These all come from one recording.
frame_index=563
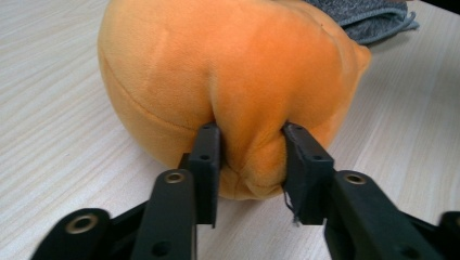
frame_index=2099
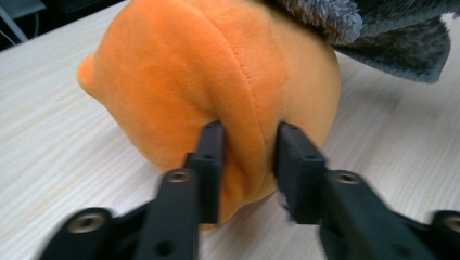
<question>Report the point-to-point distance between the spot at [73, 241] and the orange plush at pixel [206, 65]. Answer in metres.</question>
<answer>0.073 m</answer>
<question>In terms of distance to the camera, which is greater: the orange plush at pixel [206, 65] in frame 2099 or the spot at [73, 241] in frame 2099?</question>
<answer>the orange plush at pixel [206, 65] in frame 2099</answer>
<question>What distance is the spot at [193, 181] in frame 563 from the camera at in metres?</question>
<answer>0.069 m</answer>
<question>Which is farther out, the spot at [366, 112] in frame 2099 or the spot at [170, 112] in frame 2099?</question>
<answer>the spot at [366, 112] in frame 2099</answer>
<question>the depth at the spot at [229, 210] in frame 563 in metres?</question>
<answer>0.141 m</answer>
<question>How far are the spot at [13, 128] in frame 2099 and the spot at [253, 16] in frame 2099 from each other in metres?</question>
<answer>0.232 m</answer>
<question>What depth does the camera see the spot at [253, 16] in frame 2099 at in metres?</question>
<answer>0.102 m</answer>
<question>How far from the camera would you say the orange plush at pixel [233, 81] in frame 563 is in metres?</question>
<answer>0.096 m</answer>
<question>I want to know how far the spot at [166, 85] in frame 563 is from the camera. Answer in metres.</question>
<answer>0.101 m</answer>
